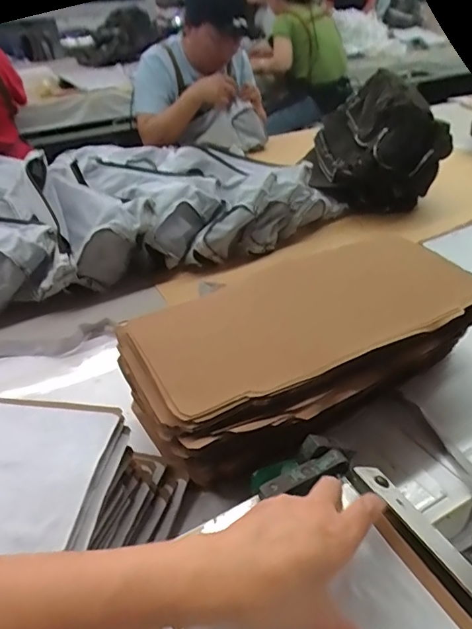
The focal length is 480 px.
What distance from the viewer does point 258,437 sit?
456 mm

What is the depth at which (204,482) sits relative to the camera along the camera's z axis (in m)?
0.494

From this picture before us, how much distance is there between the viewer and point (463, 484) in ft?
1.736

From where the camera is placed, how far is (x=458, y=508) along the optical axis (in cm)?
51.1

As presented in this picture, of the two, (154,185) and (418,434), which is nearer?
(418,434)

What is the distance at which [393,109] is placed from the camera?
1.005m

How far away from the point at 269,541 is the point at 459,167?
4.397 feet

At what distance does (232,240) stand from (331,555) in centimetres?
70.6

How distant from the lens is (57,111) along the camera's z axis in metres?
1.879

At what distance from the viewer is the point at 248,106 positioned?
144.5 cm

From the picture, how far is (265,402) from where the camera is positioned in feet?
1.508

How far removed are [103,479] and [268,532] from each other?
21.9 cm

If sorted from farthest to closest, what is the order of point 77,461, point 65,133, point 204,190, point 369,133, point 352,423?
point 65,133 > point 369,133 > point 204,190 > point 352,423 > point 77,461

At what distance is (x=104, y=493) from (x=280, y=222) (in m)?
0.666

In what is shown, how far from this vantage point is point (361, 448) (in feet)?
1.831

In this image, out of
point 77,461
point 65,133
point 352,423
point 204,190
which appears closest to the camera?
point 77,461

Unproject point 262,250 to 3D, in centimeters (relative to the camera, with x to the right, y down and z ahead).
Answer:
(5.2, -12.9, 95.8)

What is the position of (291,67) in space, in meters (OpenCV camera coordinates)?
(0.265, -1.186, 2.296)

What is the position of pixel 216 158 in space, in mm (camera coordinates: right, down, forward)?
(-41, -330, 1009)

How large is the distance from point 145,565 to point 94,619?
35mm

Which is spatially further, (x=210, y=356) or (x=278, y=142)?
(x=278, y=142)

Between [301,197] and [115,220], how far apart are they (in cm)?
38.8

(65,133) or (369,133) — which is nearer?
(369,133)
